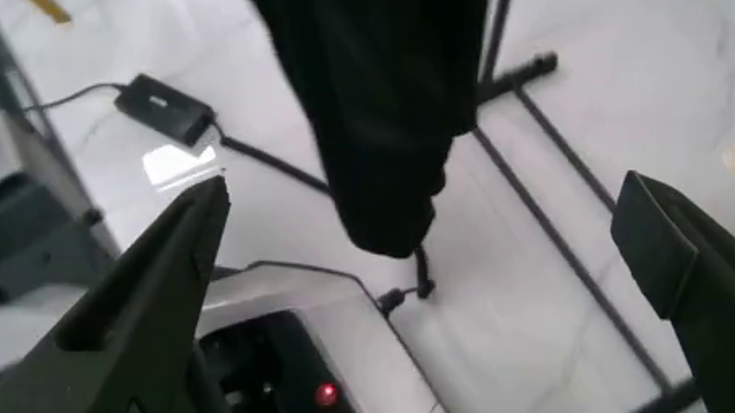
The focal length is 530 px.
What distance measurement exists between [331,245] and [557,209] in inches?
18.81

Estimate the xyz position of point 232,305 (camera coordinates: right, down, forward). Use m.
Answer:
(-0.191, 0.140, 0.750)

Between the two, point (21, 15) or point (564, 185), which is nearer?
point (564, 185)

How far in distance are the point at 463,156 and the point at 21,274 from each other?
94.5 centimetres

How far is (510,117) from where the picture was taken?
1189mm

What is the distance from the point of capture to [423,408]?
690mm

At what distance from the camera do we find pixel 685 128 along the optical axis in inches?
45.40

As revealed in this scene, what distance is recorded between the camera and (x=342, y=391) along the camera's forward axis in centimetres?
71.0

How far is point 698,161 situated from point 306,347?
941mm

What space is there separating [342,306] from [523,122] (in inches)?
26.16

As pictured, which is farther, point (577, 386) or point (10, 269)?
point (577, 386)

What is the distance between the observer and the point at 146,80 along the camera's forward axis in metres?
1.216

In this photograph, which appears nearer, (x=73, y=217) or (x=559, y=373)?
(x=73, y=217)

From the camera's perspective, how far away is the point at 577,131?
1.165 metres

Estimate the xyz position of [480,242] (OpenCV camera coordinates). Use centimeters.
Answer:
(23.0, 7.3, 106.6)

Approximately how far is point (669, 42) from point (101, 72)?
55.10 inches

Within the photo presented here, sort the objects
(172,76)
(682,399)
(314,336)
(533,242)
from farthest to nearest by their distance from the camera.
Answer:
1. (172,76)
2. (533,242)
3. (682,399)
4. (314,336)

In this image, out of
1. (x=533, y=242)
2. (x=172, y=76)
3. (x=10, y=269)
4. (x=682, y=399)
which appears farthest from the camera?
(x=172, y=76)

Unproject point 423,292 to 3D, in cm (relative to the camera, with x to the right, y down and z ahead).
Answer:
(10.8, 16.5, 100.9)

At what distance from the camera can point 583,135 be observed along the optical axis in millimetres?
1160

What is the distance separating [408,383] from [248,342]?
234mm

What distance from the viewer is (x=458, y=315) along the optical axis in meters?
1.005

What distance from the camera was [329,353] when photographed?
73.3 cm
